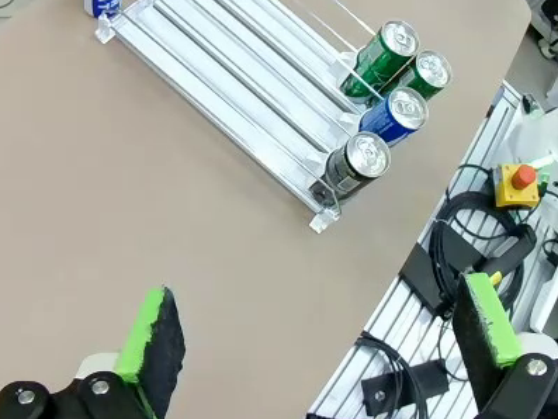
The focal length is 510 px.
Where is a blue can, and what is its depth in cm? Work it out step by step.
Location: (397, 117)
Edges: (381, 101), (409, 134)
Span in pixels = sqrt((409 - 381)^2 + (134 - 101)^2) = 43 px
Actual span ≈ 4.9 cm
Depth = focal length * actual span / span in pixels = 510 * 4.9 / 43 = 58.1 cm
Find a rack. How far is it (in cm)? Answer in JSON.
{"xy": [210, 28], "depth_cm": 66.4}
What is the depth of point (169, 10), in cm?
65.2
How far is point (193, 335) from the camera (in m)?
0.53
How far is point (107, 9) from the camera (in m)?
0.62
